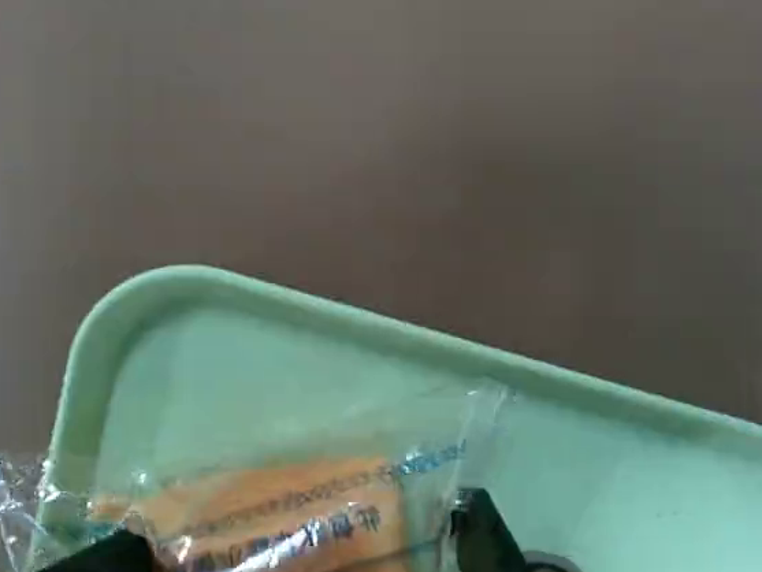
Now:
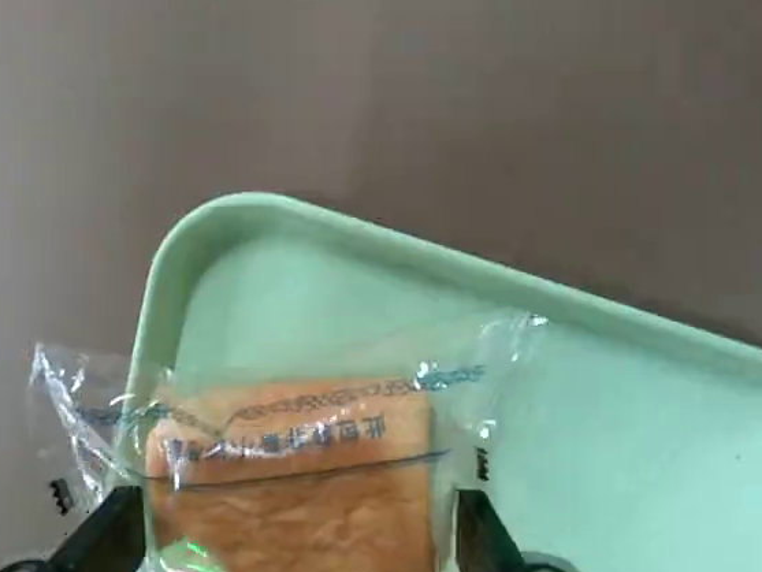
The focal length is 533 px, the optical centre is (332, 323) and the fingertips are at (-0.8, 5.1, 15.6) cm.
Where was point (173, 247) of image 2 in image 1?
[97, 323]
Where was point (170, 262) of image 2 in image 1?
[94, 340]
